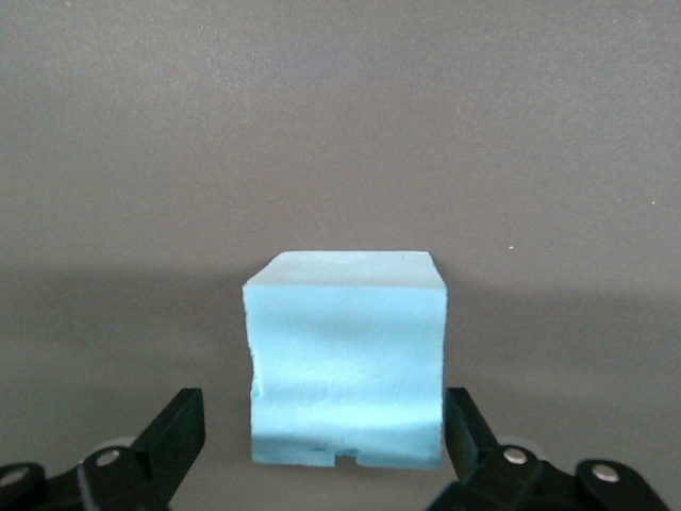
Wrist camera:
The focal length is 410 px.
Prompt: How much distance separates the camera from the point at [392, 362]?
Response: That's 12.4cm.

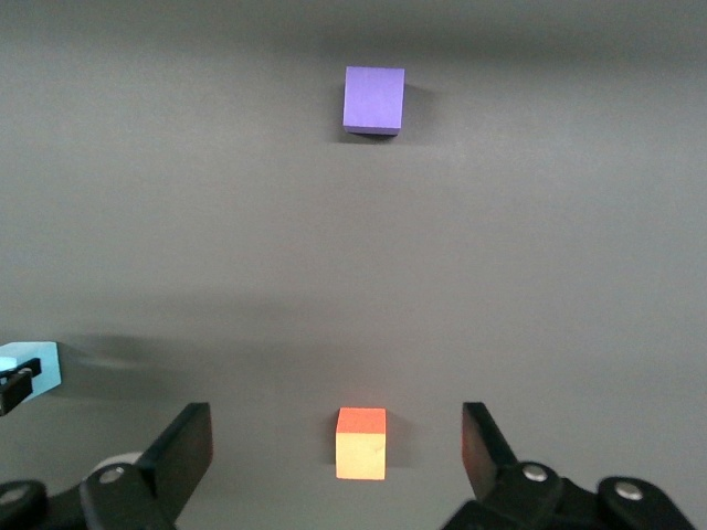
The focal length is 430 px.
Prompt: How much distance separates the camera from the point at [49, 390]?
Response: That's 59.0cm.

